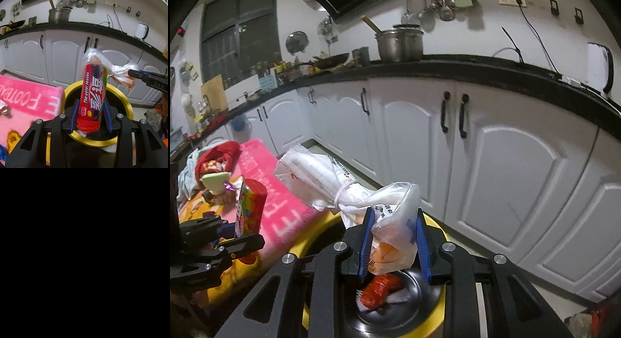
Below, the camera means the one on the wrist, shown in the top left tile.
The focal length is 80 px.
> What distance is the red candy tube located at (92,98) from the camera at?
Somewhere near 9.5 centimeters.
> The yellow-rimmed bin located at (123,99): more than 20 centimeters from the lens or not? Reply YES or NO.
YES.
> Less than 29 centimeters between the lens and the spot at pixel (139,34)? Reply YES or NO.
NO.
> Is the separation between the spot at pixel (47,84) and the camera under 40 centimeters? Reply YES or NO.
NO.
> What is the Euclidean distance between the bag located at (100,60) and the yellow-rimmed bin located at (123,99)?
22.3 centimeters
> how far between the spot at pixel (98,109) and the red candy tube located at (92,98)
1.8 centimeters
